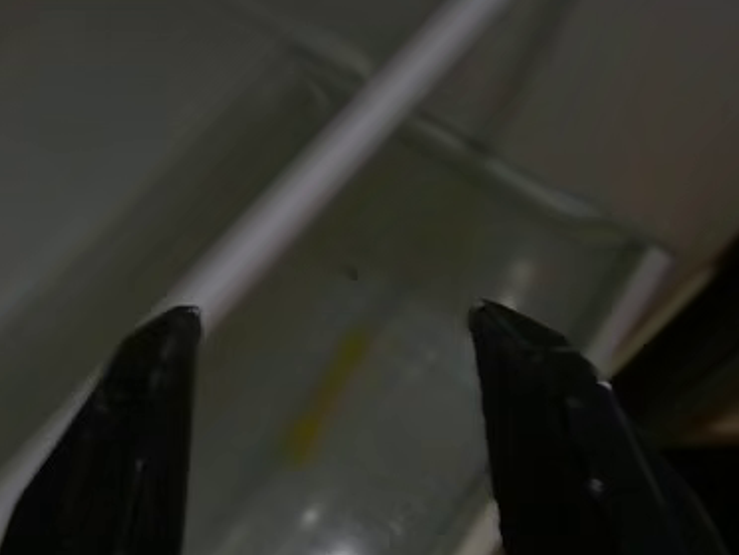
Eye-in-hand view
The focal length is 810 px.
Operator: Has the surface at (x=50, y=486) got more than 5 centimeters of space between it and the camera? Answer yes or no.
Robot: Yes
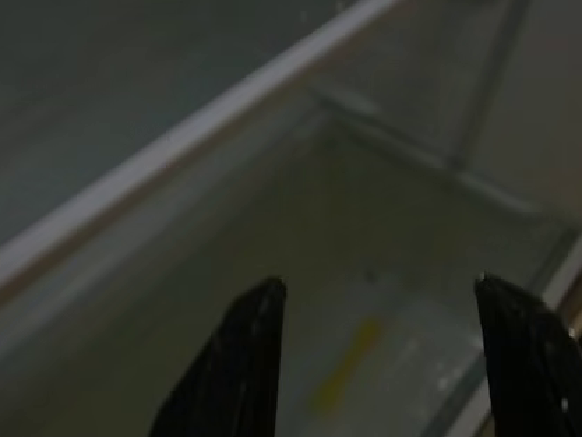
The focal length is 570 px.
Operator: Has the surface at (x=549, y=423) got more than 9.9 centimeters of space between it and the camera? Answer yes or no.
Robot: No
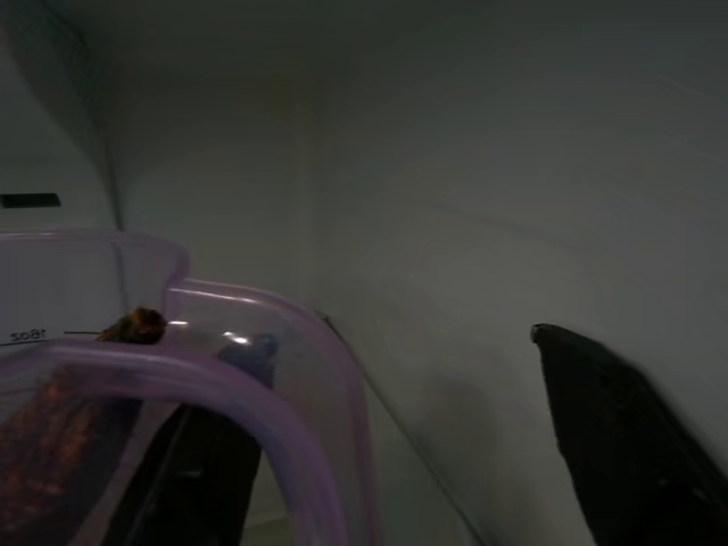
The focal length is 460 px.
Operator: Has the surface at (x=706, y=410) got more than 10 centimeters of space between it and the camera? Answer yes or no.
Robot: No
